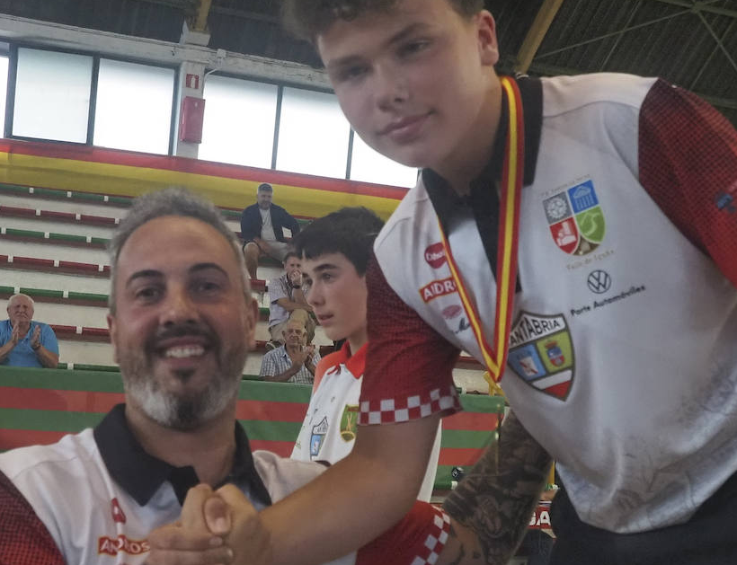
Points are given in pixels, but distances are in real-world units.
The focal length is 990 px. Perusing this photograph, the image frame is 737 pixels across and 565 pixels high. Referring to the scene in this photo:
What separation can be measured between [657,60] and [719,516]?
51.5 feet

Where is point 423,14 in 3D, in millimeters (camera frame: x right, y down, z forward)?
(78, -370, 1401)

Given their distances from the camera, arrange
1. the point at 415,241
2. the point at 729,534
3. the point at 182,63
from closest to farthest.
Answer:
the point at 729,534
the point at 415,241
the point at 182,63

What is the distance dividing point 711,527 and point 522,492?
538mm

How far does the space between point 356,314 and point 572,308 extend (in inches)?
71.9

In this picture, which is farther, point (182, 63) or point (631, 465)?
point (182, 63)

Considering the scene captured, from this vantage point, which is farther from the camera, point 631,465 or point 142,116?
point 142,116

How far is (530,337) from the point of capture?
1399 mm

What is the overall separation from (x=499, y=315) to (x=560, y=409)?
16 centimetres

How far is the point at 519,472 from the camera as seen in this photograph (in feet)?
6.03

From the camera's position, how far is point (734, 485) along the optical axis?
134 cm

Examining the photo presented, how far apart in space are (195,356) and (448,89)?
0.60 meters

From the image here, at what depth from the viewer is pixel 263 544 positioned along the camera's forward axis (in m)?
1.38

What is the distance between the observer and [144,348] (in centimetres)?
162

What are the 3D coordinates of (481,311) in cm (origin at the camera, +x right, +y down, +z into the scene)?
(17, 4, 147)

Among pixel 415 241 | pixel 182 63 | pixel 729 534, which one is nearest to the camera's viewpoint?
pixel 729 534

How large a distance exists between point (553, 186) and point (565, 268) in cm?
12

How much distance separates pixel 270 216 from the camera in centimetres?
1081

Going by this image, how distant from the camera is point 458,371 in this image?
337 inches

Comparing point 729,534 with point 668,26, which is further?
point 668,26

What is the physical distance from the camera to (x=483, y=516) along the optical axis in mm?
1858

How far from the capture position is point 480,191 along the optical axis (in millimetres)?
1431

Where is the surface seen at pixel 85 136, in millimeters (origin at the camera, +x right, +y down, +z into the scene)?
(-4202, -2155, 15233)
